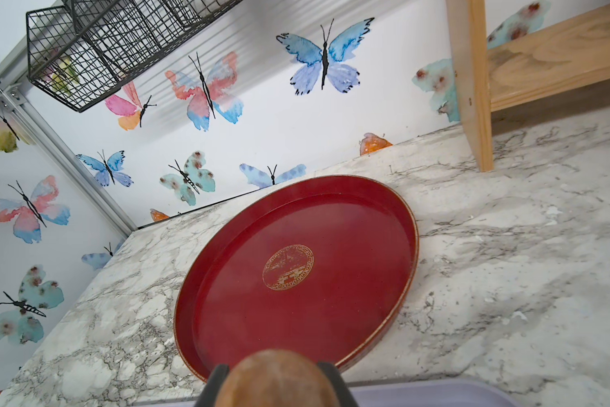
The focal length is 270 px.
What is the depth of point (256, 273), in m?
0.367
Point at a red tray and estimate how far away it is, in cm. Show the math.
Pixel: (299, 279)
Edges: (182, 285), (416, 266)
Size in the image = sqrt((416 - 182)**2 + (285 - 266)**2) = 235 px
True size ~ 29.1 cm
Distance = focal length * true size / size in the image = 270 * 29.1 / 235 = 33.4 cm
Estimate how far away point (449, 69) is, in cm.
39.4
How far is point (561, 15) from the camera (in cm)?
33.4
